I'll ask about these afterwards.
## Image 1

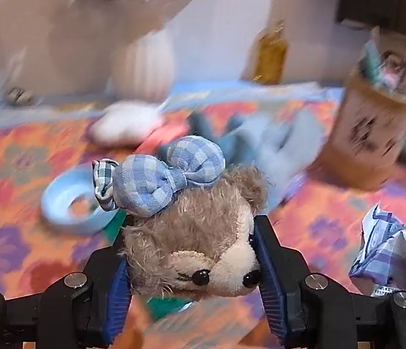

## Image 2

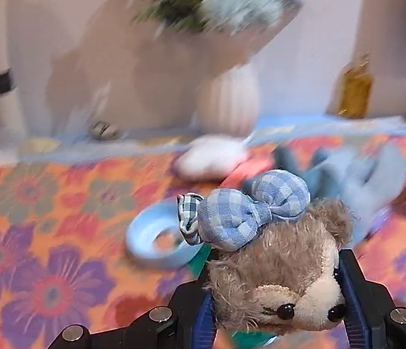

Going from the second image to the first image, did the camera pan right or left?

right

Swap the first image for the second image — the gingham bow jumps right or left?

right

